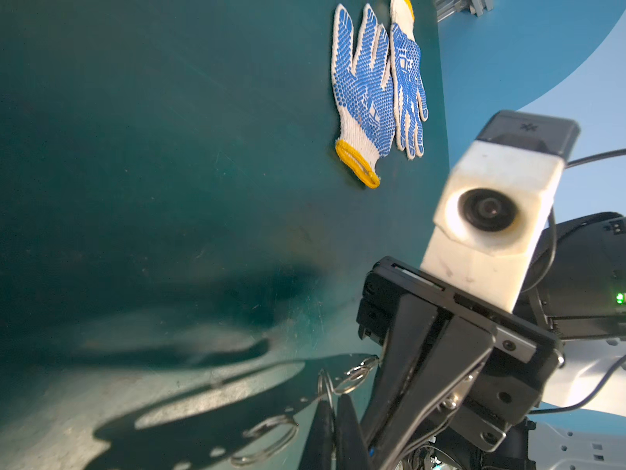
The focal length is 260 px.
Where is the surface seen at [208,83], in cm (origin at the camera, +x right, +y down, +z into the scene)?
(-6.7, -9.0, 18.5)

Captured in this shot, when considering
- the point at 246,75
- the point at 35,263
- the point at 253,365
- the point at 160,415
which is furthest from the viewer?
the point at 246,75

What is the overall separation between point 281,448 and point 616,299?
235 mm

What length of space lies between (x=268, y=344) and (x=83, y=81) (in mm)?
172

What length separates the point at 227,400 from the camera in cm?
16.8

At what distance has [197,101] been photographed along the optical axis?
0.179m

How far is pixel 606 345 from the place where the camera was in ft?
0.507

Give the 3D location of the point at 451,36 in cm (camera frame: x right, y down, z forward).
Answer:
(30.8, -40.4, 60.3)

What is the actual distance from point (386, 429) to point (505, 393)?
2.93 inches

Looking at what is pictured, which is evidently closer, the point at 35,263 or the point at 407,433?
the point at 407,433

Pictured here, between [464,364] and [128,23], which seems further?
[128,23]

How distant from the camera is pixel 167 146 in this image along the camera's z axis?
162 mm

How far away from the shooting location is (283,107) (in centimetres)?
23.1

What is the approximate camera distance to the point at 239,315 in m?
0.181

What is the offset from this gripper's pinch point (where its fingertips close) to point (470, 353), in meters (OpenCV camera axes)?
(0.065, -0.010, 0.020)

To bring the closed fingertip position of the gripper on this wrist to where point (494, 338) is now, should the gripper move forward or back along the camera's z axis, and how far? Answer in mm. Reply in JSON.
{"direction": "forward", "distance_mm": 24}

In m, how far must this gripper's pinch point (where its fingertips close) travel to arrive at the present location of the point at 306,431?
0.158

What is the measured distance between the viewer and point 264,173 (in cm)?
21.0

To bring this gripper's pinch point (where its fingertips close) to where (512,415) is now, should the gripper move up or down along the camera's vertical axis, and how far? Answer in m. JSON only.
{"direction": "down", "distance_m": 0.026}

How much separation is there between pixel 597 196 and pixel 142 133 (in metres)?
0.696

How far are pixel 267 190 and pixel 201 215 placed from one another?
5.6 centimetres

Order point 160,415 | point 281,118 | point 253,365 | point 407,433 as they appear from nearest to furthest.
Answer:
point 407,433
point 160,415
point 253,365
point 281,118

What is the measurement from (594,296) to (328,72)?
10.88 inches

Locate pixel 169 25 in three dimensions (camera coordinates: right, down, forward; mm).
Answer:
(-83, -113, 173)

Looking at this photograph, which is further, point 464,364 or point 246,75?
point 246,75

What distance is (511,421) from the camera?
0.395 feet

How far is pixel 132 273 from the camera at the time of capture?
14.2 cm
